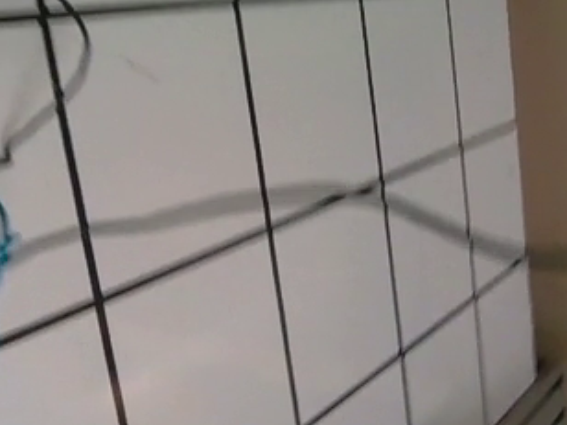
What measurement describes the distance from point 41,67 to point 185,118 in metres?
0.068

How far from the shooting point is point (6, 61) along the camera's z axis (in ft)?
0.727

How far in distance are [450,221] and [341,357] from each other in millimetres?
138

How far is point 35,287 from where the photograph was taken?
0.231 meters

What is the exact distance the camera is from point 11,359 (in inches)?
8.81

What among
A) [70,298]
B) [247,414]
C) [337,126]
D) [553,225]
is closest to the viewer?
[70,298]

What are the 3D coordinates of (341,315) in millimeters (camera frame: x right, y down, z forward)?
(28, 52, 377)

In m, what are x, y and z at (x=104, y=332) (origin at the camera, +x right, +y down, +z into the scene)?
(-0.064, 0.043, 0.255)

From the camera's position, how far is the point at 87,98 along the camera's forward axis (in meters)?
0.247

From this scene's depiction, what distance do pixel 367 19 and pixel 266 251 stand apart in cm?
14.4

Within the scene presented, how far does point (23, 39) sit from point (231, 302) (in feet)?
0.459

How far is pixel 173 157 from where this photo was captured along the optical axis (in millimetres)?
281

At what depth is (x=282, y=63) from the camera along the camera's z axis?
13.21 inches

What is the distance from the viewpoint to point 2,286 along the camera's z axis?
221 mm

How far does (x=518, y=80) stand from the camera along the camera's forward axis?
60.0 centimetres

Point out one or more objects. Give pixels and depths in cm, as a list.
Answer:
- counter (317, 52): 35.8 cm

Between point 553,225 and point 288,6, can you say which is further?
point 553,225

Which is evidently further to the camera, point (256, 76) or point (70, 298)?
point (256, 76)
